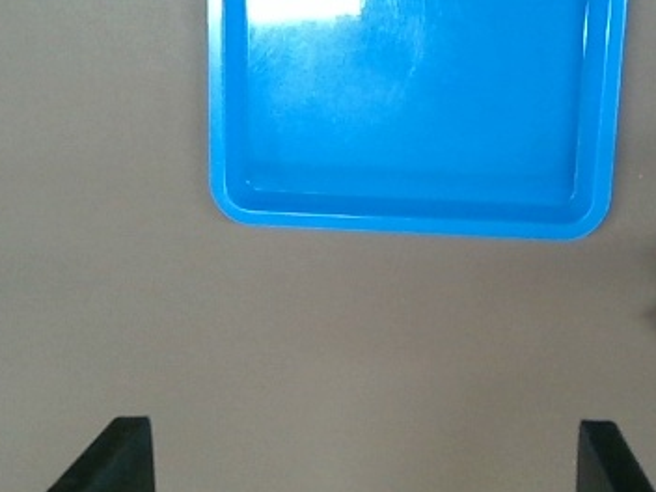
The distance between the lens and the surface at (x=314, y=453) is 70 centimeters.
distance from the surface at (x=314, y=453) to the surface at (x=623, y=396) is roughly 29 centimeters
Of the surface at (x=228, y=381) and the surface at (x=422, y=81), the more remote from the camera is the surface at (x=228, y=381).
